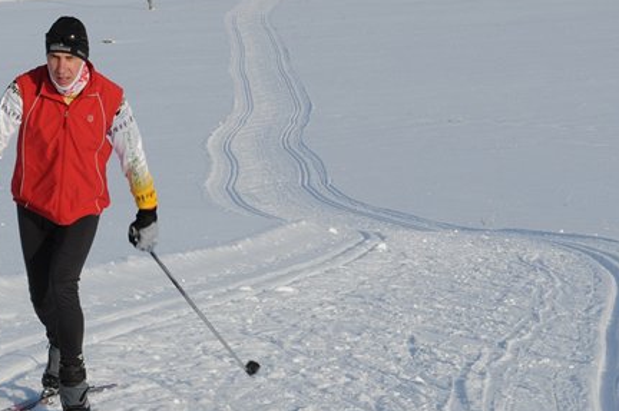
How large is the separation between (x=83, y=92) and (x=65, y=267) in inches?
30.2

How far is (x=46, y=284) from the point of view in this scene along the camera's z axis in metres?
5.11

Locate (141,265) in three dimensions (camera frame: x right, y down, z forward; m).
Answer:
(-1.31, 0.47, 8.95)

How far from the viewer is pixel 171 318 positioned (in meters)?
7.27

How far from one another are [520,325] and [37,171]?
11.6 feet

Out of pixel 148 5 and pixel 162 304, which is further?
pixel 148 5

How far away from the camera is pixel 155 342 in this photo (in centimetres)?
667

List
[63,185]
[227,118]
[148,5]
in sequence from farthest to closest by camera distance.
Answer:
[148,5] → [227,118] → [63,185]

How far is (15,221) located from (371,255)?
12.2 feet

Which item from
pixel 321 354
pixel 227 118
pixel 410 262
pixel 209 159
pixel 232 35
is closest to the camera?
pixel 321 354

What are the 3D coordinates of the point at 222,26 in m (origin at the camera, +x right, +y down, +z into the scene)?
(-3.04, -6.28, 40.53)

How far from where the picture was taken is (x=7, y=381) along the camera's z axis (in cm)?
585

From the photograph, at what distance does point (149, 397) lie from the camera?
18.5ft

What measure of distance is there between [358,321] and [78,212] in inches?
110

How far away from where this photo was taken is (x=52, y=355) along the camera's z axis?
5462 millimetres

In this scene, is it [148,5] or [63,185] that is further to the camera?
[148,5]

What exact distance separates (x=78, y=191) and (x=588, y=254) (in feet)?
21.3

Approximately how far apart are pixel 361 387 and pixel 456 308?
2106 mm

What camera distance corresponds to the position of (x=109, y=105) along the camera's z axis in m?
5.09

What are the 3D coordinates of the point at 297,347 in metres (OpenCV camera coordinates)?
(-0.07, 0.82, 6.69)

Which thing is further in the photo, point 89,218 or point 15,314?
point 15,314

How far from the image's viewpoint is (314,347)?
263 inches

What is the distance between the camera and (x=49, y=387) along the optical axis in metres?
5.47
